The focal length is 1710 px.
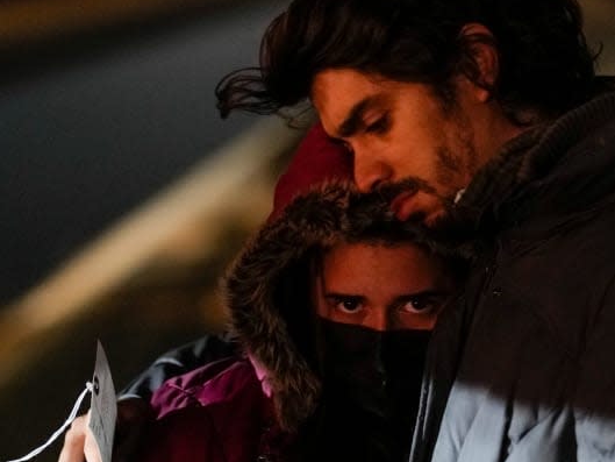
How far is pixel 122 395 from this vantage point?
2773mm

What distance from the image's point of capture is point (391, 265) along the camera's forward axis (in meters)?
2.47

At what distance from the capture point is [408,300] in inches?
97.5

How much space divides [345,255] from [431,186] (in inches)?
6.8

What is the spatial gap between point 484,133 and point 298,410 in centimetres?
48

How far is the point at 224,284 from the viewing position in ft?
8.46

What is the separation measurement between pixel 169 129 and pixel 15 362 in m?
14.8

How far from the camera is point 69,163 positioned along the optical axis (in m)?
20.2

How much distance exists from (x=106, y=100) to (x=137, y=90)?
6.05ft

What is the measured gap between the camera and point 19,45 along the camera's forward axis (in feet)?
113

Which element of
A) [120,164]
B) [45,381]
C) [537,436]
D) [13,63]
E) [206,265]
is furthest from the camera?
[13,63]

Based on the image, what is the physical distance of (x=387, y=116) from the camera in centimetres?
241

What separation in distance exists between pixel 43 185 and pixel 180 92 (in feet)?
36.5

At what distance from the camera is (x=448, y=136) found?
2.40 metres

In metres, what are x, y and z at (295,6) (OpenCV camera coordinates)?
(-0.02, -0.32, 2.42)

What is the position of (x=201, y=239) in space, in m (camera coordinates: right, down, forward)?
(-0.78, 0.06, 12.64)

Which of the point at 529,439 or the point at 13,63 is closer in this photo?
the point at 529,439

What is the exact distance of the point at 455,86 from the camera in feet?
7.83

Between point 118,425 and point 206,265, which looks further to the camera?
point 206,265

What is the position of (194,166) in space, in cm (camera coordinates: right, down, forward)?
(-129, -73, 1970)

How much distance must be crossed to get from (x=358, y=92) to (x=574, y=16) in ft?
1.28

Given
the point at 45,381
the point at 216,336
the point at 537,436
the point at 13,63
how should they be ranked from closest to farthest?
the point at 537,436, the point at 216,336, the point at 45,381, the point at 13,63
